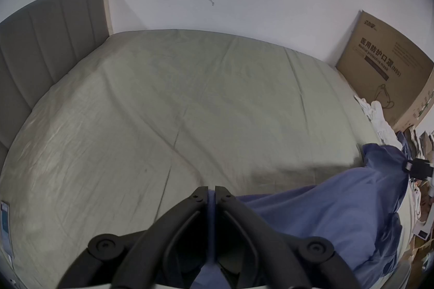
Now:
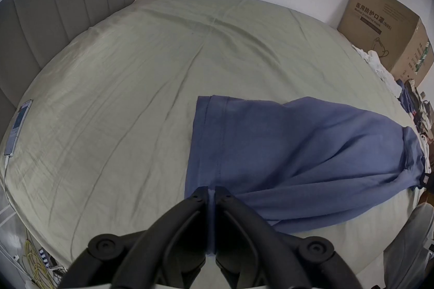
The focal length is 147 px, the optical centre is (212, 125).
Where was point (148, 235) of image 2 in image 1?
on the gripper
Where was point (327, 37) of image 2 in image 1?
[330, 104]
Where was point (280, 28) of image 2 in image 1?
[275, 117]
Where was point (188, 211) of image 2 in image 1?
on the gripper
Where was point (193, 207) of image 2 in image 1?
on the gripper
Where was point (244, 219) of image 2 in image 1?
on the gripper
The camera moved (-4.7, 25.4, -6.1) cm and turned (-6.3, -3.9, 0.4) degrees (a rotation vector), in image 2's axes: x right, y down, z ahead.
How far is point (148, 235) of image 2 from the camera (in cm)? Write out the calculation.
Same point in image 1: it moves with the camera, so can't triangulate
Depth ~ 5.0 cm
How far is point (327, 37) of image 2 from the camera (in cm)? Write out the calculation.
Same point in image 1: (330, 104)
Lens distortion: too large to triangulate
Depth ~ 43.1 cm
